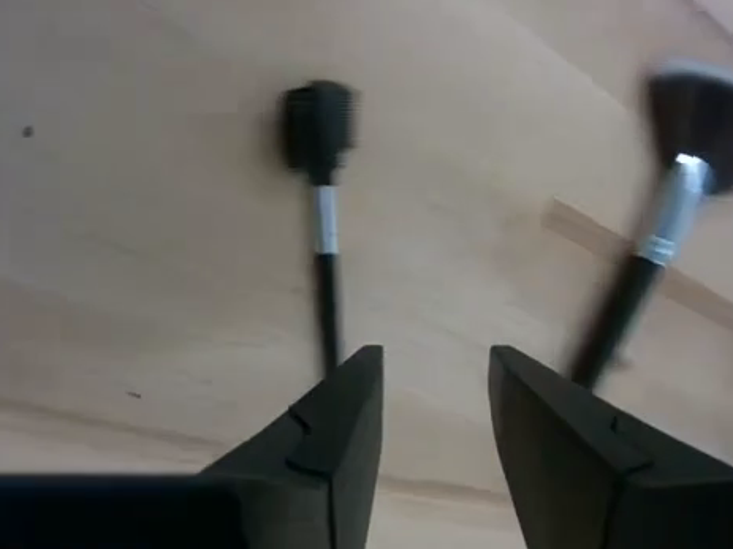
The estimated depth of the thin dark brush at (323, 223) from the camera is 15.9 centimeters.
The spot at pixel (524, 128) lies at roughly 17.7 centimeters from the camera.
Along the camera's viewing axis, the spot at pixel (667, 170) is 20.1 centimeters out.
